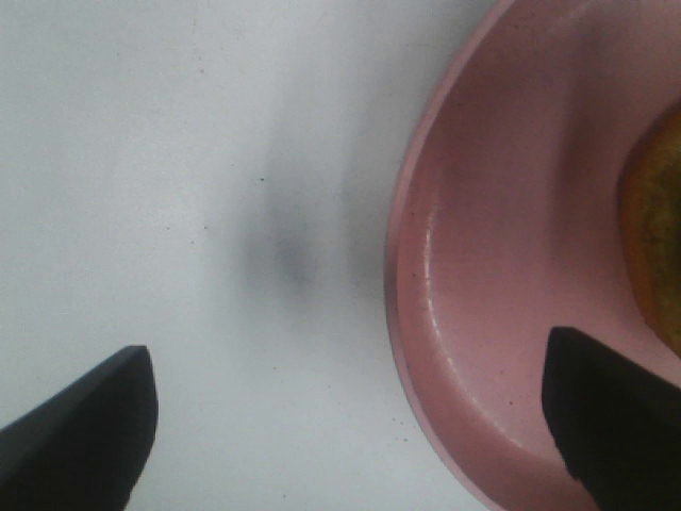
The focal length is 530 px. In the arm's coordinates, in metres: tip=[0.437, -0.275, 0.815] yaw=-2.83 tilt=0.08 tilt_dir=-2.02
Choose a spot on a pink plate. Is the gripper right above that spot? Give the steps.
Pink plate: at (504, 252)
Going straight down, the gripper lands at: (327, 276)
Gap right in the image ≈ 0.059 m
Gap up in the image ≈ 0.008 m
Image right, in the arm's axes = (cos(yaw), sin(yaw)) = (cos(-2.83), sin(-2.83)) = (-0.952, -0.307)
Image up, in the arm's axes = (-sin(yaw), cos(yaw)) = (0.307, -0.952)
Move = gap right × image right + gap up × image up = 0.059 × (-0.952, -0.307) + 0.008 × (0.307, -0.952) = (-0.054, -0.026) m
Goal = tip + move = (0.437, -0.275) + (-0.054, -0.026) = (0.383, -0.301) m
Distance to move = √((-0.054)² + (-0.026)²) = 0.060 m
Lined up (within 0.02 m)? 0.060 ≥ 0.02, so no
